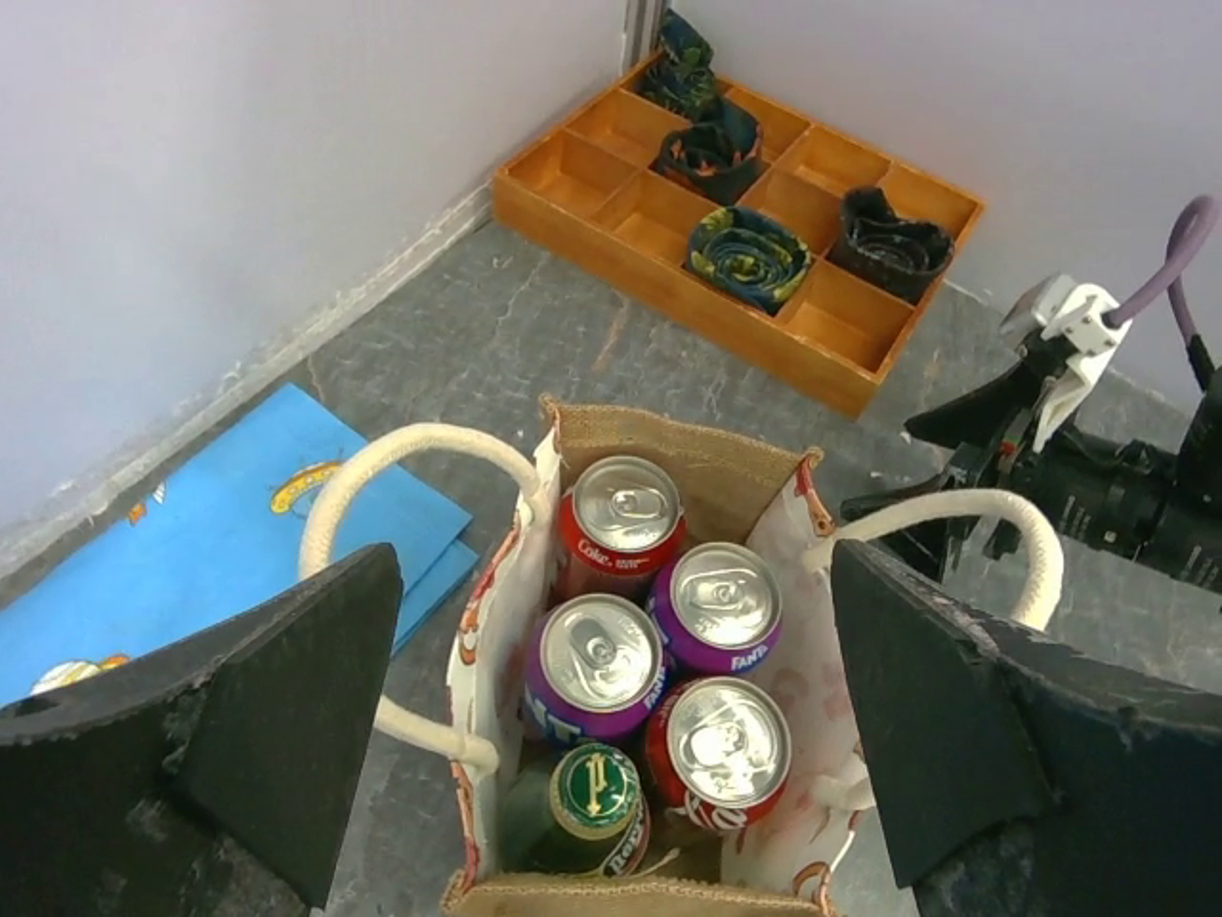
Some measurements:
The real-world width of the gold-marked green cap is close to 2.8 cm.
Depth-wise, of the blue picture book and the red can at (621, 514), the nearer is the red can.
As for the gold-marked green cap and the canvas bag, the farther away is the canvas bag.
